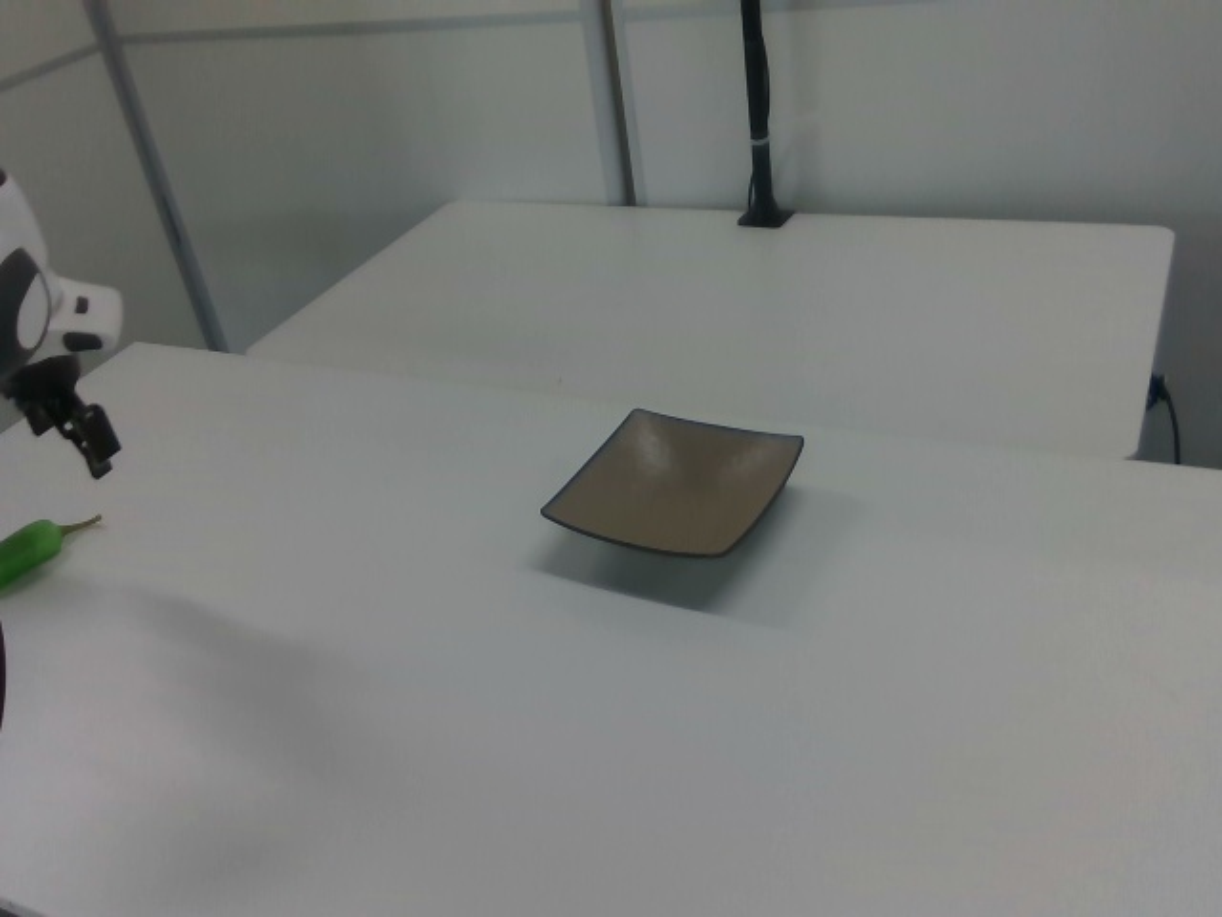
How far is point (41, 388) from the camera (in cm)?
109.1
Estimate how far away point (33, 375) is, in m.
1.08
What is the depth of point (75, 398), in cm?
112.6
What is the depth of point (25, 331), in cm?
95.0
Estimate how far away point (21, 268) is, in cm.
95.5
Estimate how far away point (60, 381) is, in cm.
109.9
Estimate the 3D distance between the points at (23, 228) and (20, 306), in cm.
8.5
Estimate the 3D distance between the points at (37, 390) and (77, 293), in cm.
10.1
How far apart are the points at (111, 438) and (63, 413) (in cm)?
4.9
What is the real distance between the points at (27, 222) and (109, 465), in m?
0.29
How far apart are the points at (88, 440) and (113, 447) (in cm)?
3.2
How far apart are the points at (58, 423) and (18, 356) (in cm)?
20.2
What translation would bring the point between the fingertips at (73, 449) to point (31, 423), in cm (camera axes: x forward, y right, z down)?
-0.8, -4.0, -2.8
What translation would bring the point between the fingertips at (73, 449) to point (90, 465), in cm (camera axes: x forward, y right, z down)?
-4.0, 3.6, 1.6
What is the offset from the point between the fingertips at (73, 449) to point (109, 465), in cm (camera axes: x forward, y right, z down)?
-2.6, 4.9, 1.6
